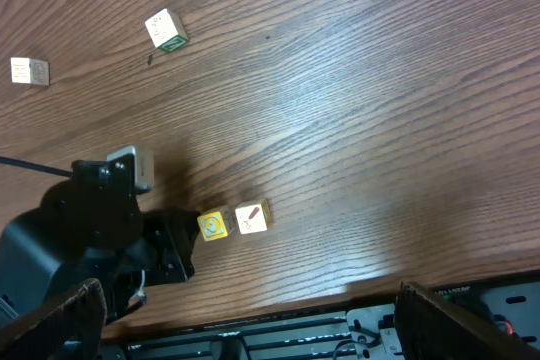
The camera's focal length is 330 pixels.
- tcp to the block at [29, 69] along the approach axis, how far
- 347 millimetres.
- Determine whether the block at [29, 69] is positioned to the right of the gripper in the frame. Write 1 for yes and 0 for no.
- 0
